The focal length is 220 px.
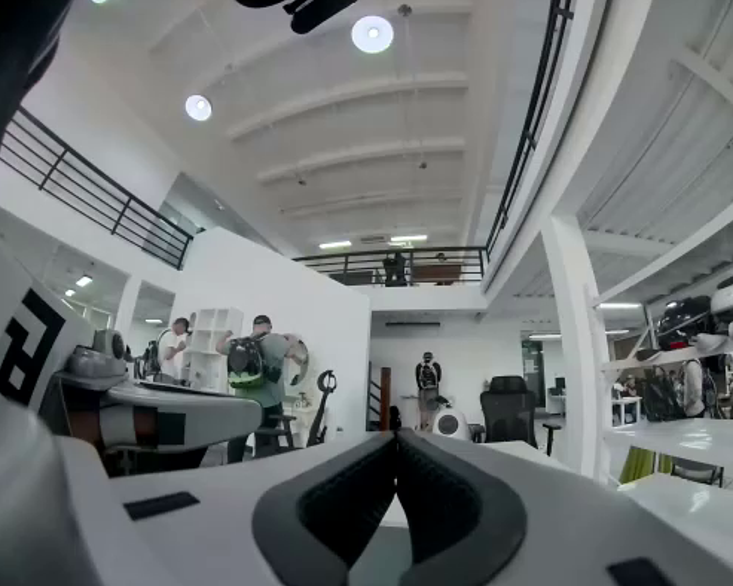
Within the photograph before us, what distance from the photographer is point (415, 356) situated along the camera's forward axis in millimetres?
4690

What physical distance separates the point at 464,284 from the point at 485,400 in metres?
2.585

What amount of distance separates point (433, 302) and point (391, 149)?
3.714 meters

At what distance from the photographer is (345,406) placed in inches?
88.97

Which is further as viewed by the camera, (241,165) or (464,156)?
(241,165)

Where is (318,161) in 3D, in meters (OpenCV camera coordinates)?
(-1.238, -3.296, 5.354)

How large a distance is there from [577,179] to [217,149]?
708.1 cm

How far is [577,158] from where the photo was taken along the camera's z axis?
968 millimetres

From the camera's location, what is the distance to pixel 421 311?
3.947m

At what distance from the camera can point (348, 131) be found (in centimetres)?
466.4

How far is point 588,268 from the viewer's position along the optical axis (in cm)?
118.2

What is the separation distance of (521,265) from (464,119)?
377.3 centimetres

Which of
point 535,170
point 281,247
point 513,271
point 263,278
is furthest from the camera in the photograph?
point 281,247

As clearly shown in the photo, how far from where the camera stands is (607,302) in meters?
0.948

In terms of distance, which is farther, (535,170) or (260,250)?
(260,250)

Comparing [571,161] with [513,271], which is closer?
[571,161]

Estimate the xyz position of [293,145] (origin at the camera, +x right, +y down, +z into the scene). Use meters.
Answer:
(-1.832, -3.614, 5.062)

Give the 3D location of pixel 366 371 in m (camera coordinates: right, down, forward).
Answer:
(-0.012, 0.846, 2.356)

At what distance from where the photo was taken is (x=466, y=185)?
5046 millimetres

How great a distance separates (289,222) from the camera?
747.4cm

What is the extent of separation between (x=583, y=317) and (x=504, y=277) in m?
1.569

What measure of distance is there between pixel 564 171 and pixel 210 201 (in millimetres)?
8006

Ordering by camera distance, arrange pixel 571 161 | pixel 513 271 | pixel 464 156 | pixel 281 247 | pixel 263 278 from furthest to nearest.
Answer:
pixel 281 247 → pixel 464 156 → pixel 263 278 → pixel 513 271 → pixel 571 161
